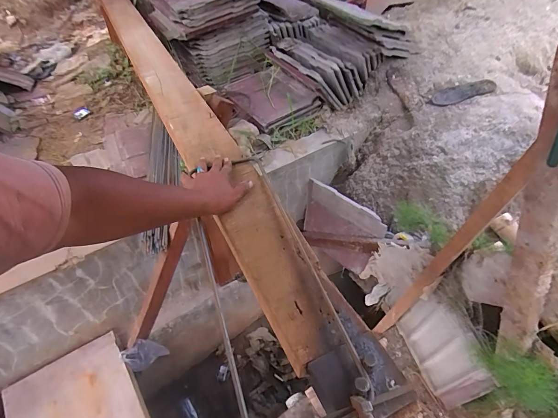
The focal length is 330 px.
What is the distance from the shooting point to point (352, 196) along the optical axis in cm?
146.4

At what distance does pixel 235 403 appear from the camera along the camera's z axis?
154.0cm

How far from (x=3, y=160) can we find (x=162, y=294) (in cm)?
96.1

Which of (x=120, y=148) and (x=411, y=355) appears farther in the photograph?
(x=120, y=148)

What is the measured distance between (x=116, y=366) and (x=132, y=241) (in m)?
0.476

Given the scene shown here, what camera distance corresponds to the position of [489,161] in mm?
1219

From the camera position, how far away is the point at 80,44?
2101 mm

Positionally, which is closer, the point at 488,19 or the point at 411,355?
the point at 411,355

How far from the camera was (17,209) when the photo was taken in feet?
0.820

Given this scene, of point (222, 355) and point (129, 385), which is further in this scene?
point (222, 355)

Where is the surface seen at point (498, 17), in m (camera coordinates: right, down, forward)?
(1.095, -0.960, 1.744)

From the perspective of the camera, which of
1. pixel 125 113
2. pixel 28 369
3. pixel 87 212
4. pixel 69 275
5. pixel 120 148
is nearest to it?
pixel 87 212

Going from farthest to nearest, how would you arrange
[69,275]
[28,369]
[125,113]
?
[125,113] → [28,369] → [69,275]

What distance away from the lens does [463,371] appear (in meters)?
0.975

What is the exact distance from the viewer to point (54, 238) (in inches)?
11.65

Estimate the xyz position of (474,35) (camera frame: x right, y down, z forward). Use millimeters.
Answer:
(953, -851, 1697)

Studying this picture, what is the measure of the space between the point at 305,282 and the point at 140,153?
113.6 centimetres

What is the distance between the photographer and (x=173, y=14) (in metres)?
1.310

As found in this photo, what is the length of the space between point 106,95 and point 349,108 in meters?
1.249

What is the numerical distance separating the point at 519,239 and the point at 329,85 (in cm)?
102.6

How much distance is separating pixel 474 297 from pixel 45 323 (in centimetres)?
132.3

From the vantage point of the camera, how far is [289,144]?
141.9cm

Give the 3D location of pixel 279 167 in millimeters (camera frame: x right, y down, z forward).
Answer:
(0, -168, 1338)
